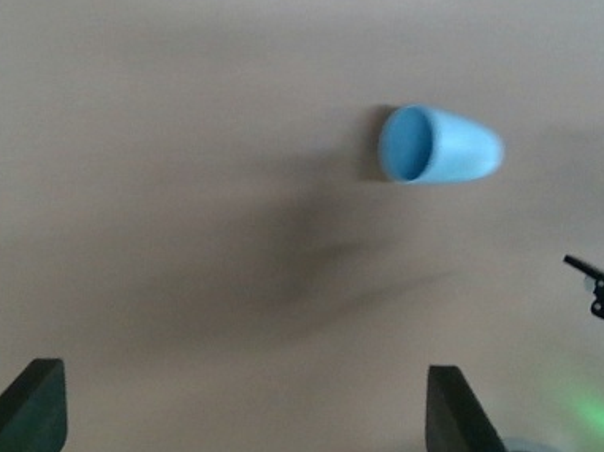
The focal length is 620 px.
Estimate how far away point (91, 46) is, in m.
0.500
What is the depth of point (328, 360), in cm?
68.4
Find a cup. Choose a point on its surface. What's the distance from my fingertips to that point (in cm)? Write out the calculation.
Where the fingertips would meet: at (247, 399), depth ≈ 16.4 cm
Cup: at (436, 146), depth ≈ 58.1 cm
Ahead = object depth − fingertip depth = 58.1 − 16.4 = 41.7 cm
Right of the fingertips ≈ 15.3 cm
Down from the fingertips ≈ -8.1 cm
Total distance = √(ahead² + right² + down²) = √(41.7² + 15.3² + (-8.1)²) = 45.2 cm
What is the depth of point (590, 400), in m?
0.920
